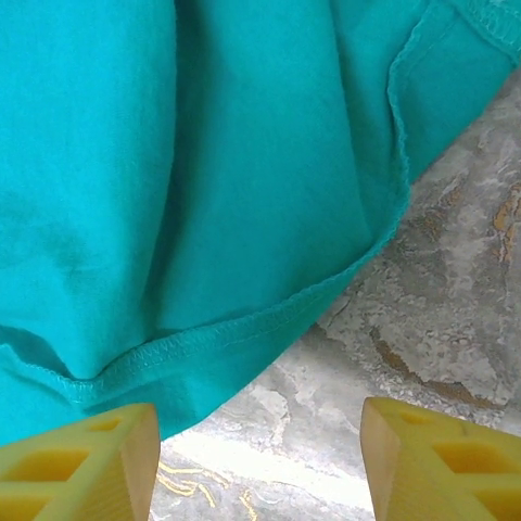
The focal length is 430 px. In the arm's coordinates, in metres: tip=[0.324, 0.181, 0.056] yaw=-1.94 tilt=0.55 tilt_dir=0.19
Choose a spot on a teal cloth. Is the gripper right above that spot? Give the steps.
Teal cloth: pixel (151, 183)
Spot straight below the gripper: (299, 376)
Error right in the picture ≈ -0.033 m
Error up in the picture ≈ 0.057 m
Picture right, in the arm's axes = (cos(yaw), sin(yaw)) = (cos(-1.94), sin(-1.94)) = (-0.361, -0.933)
Picture up, in the arm's axes = (-sin(yaw), cos(yaw)) = (0.933, -0.361)
Move = error right × picture right + error up × picture up = -0.033 × (-0.361, -0.933) + 0.057 × (0.933, -0.361) = (0.065, 0.010) m
Goal = tip + move = (0.324, 0.181) + (0.065, 0.010) = (0.389, 0.191) m
Length of the move = √(0.065² + 0.010²) = 0.066 m
Lined up (within 0.02 m)? 0.066 ≥ 0.02, so no
